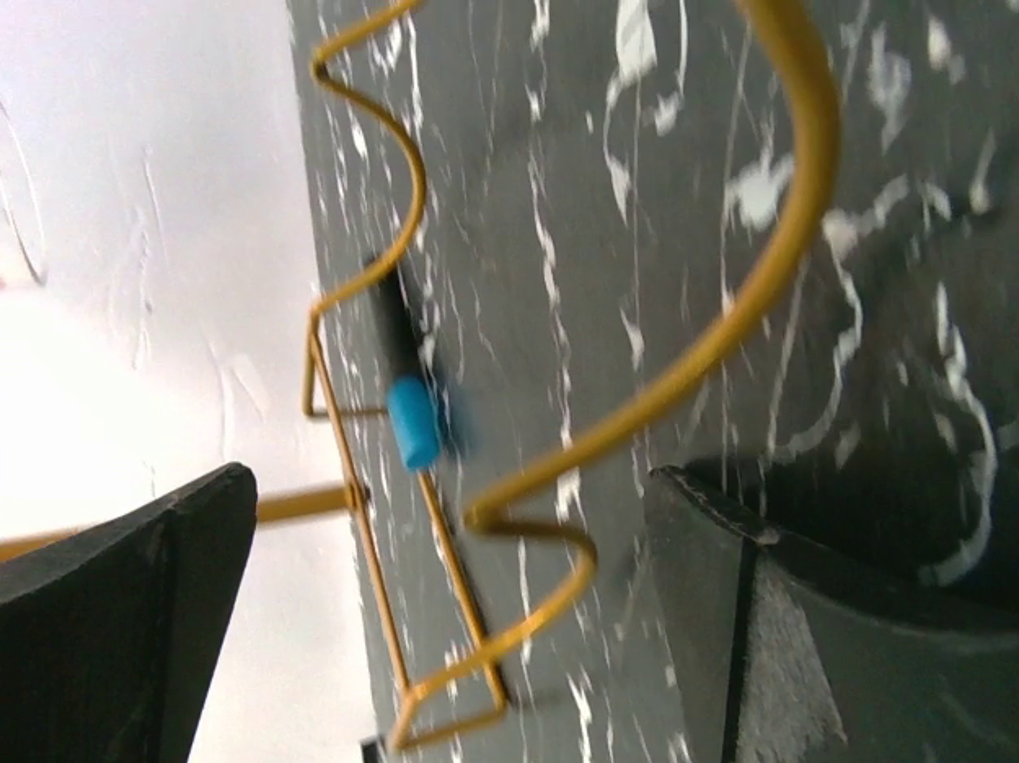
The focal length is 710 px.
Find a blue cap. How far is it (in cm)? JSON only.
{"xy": [408, 395], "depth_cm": 30.0}
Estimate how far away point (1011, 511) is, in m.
0.086
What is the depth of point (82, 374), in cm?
51.4
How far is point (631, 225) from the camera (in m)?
0.151
